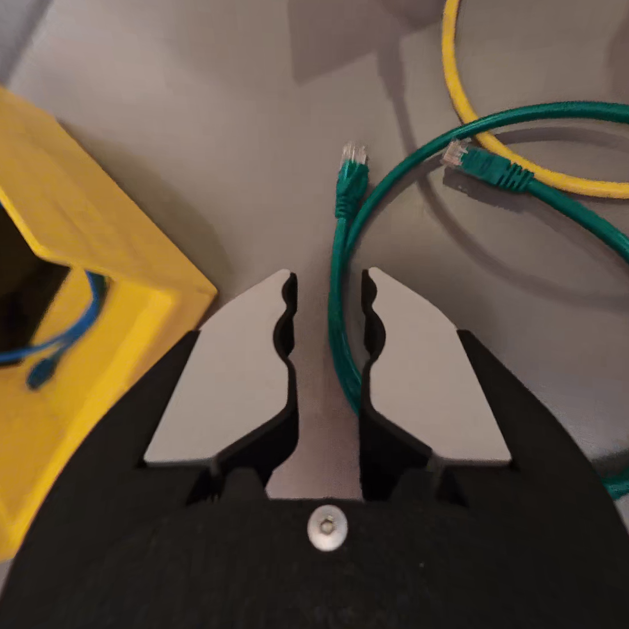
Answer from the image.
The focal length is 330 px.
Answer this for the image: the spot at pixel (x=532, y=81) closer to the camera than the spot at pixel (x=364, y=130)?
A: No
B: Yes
B
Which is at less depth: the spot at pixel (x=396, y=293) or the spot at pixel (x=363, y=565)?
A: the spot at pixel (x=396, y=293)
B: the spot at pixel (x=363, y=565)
B
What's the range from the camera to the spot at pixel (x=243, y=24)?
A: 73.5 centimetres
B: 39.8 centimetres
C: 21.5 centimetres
C
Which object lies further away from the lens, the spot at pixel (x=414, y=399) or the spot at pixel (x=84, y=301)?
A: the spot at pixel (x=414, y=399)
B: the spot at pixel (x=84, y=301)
B
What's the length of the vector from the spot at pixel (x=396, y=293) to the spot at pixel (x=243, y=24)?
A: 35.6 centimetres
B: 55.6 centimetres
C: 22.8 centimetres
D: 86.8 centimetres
C
